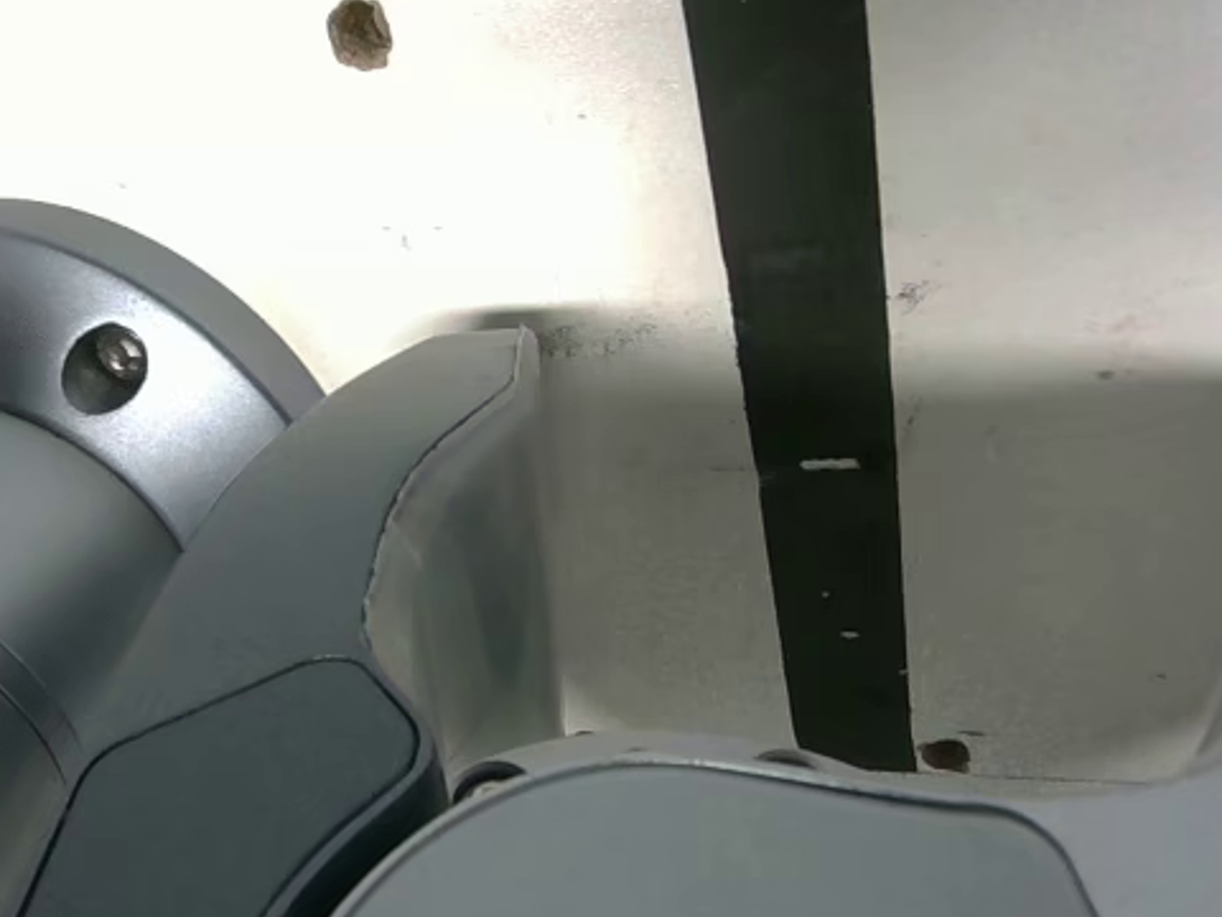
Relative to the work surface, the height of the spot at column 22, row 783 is 6 centimeters.
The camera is 12 centimeters above the work surface.
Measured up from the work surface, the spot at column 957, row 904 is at 9 centimeters.
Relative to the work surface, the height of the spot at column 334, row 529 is 6 centimeters.
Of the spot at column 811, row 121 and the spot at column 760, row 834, the spot at column 760, row 834 is higher.
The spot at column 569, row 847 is 9 centimeters above the work surface.
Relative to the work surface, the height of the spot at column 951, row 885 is 9 centimeters.
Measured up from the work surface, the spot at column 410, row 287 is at 0 centimeters.
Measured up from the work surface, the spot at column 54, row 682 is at 5 centimeters.
